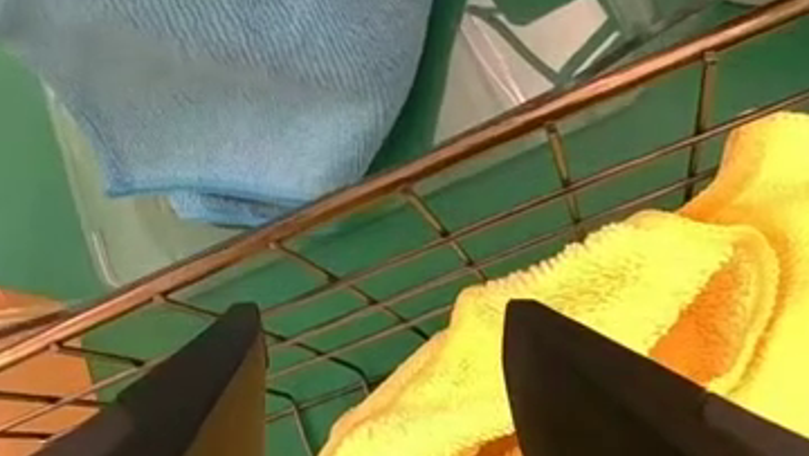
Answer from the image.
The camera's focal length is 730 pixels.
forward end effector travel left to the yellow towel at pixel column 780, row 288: 4.4 cm
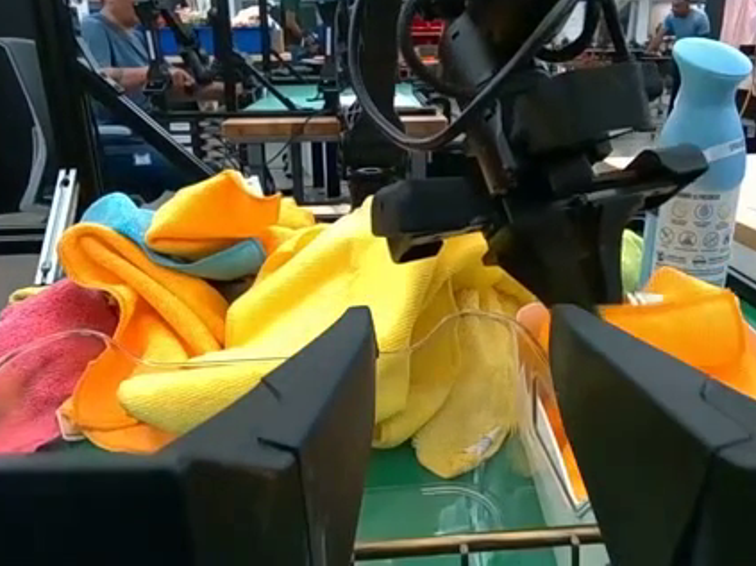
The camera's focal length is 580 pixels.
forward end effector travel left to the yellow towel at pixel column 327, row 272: 25.8 cm
